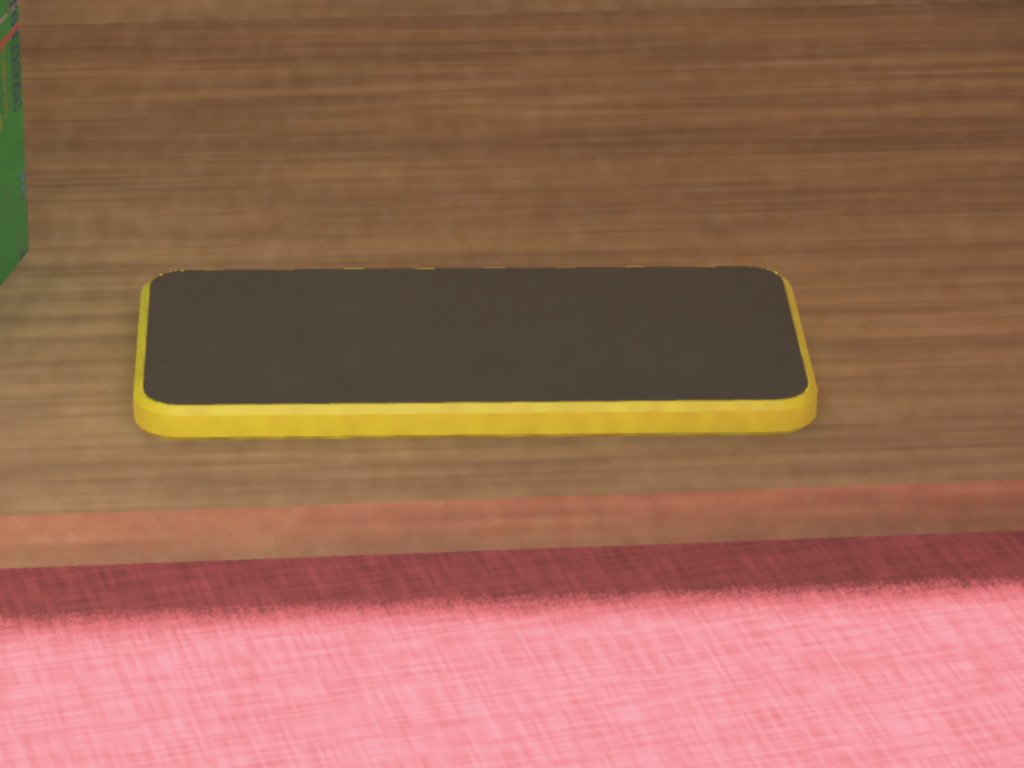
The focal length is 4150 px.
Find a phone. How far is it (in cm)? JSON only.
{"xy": [471, 353], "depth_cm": 88.8}
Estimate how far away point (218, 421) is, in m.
0.86
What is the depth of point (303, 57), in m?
1.06
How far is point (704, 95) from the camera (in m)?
1.04
